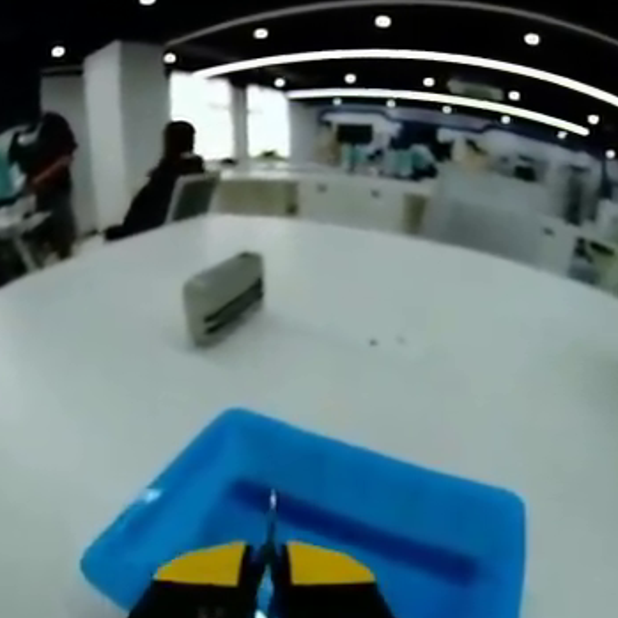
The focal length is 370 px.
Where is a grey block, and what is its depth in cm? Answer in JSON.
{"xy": [224, 296], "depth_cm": 37.2}
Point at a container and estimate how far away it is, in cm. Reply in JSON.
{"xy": [417, 535], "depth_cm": 17.5}
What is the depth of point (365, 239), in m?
0.768
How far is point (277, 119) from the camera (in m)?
4.872
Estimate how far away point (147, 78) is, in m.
2.940
